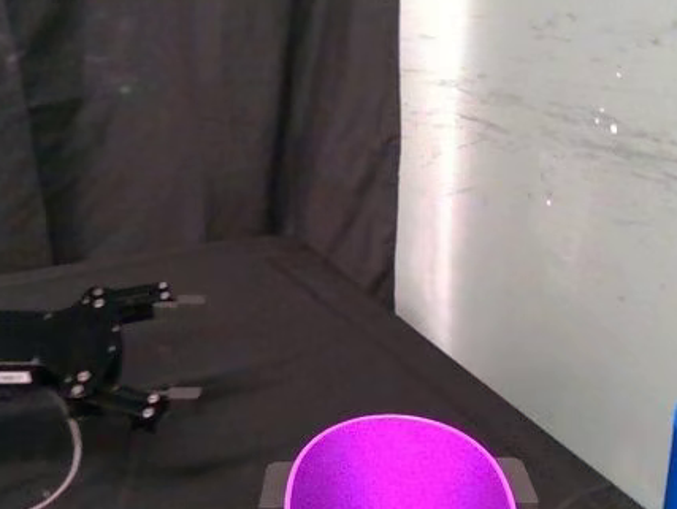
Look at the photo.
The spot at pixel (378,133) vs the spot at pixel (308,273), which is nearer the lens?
The spot at pixel (308,273)
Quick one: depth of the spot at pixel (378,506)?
About 165mm
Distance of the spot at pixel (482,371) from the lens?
About 1027mm
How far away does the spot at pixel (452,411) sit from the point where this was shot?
About 514mm
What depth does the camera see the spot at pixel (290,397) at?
About 530mm
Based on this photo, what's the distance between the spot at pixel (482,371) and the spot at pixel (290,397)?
About 575mm
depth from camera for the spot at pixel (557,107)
About 791mm
